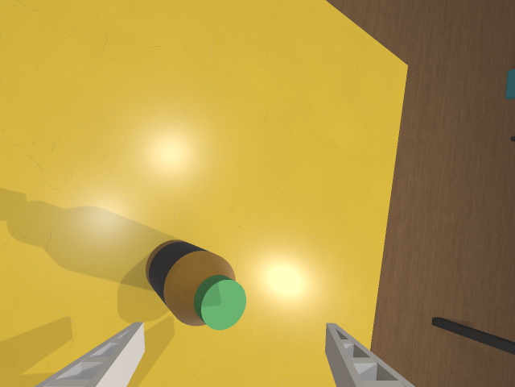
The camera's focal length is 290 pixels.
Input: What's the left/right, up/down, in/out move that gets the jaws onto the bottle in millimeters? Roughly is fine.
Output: 27 millimeters to the left, 15 millimeters up, 32 millimeters forward
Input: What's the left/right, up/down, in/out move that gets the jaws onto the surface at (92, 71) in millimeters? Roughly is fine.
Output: 124 millimeters to the left, 165 millimeters up, 109 millimeters forward
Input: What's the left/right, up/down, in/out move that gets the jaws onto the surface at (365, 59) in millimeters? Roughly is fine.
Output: 171 millimeters to the right, 233 millimeters up, 298 millimeters forward
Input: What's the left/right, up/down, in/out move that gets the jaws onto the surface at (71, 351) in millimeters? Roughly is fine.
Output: 136 millimeters to the left, 58 millimeters down, 69 millimeters forward
